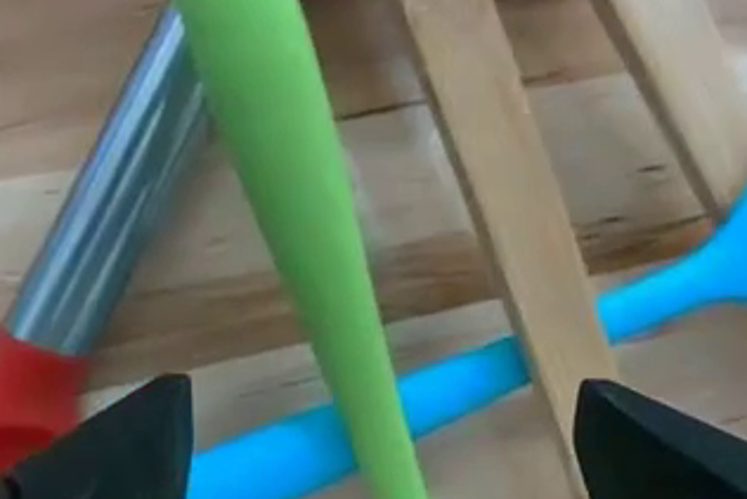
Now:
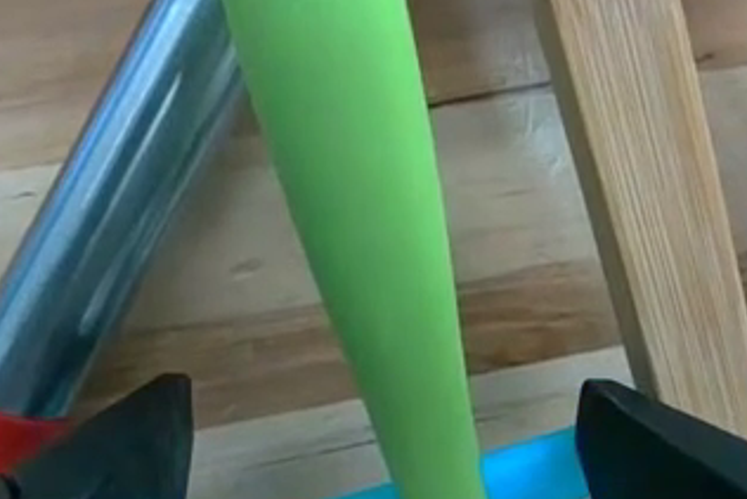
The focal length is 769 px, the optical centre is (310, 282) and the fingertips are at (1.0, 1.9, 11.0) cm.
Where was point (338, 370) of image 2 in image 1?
[294, 319]
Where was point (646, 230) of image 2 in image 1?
[504, 211]
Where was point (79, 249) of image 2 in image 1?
[92, 233]
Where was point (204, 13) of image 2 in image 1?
[180, 56]
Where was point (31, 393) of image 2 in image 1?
[63, 341]
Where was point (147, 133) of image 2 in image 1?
[141, 145]
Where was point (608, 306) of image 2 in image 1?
[486, 267]
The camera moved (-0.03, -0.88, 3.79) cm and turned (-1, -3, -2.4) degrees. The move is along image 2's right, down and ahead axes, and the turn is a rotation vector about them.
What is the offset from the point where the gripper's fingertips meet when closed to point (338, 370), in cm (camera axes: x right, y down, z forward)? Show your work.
Same point in image 1: (294, 319)
Lens distortion: small
Corrected for the turn = (294, 319) rotated by (1, 3, 2.4) degrees = (333, 306)
Disparity in y = 306 - 370 = -64 px
Pixels from centre = 306 - 282 = 24 px
Depth = (focal length · move down - pixels from centre · move ahead) / disparity = (769 · (-0.88) - 24 · 3.79) / (-64) = (-676.72 - 90.96) / (-64) = -767.68 / (-64) = 12.0 cm
Right of the camera = (x - centre x) · depth / focal length = (338 - 310) · 12.0 / 769 = 0.4 cm
Down from the camera = (y - centre y) · depth / focal length = (370 - 282) · 12.0 / 769 = 1.4 cm
From the fingertips = (right, down, depth) - fingertips = (0.4, 1.4, 12.0) - (1.0, 1.9, 11.0) = (-0.6, -0.5, 1.0) cm
Between the fingers? maybe
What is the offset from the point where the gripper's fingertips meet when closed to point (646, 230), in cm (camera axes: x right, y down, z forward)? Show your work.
Same point in image 1: (504, 211)
Lens distortion: small
Corrected for the turn = (504, 211) rotated by (1, 3, 2.4) degrees = (551, 205)
Disparity in x = 551 - 646 = -95 px
Pixels from centre = 551 - 310 = 241 px
Depth = (focal length · move right - pixels from centre · move ahead) / disparity = (769 · (-0.03) - 241 · 3.79) / (-95) = (-23.07 - 913.39) / (-95) = -936.46 / (-95) = 9.9 cm
Right of the camera = (x - centre x) · depth / focal length = (646 - 310) · 9.9 / 769 = 4.3 cm
Down from the camera = (y - centre y) · depth / focal length = (230 - 282) · 9.9 / 769 = -0.7 cm
From the fingertips = (right, down, depth) - fingertips = (4.3, -0.7, 9.9) - (1.0, 1.9, 11.0) = (3.3, -2.6, -1.1) cm
Between the fingers? no
